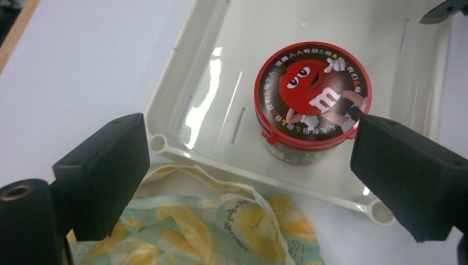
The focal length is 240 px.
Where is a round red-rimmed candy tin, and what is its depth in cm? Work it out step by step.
Location: (314, 91)
Endpoints: (260, 124), (366, 71)
Apparent span = sqrt((366 - 260)^2 + (124 - 71)^2) = 119 px
Actual span: about 6.6 cm
Distance = focal length * actual span / apparent span = 240 * 6.6 / 119 = 13.3 cm
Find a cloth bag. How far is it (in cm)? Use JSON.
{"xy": [233, 229], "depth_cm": 16.6}
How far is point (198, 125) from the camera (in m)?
0.227
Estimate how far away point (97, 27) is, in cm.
29.4
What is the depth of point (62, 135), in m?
0.256
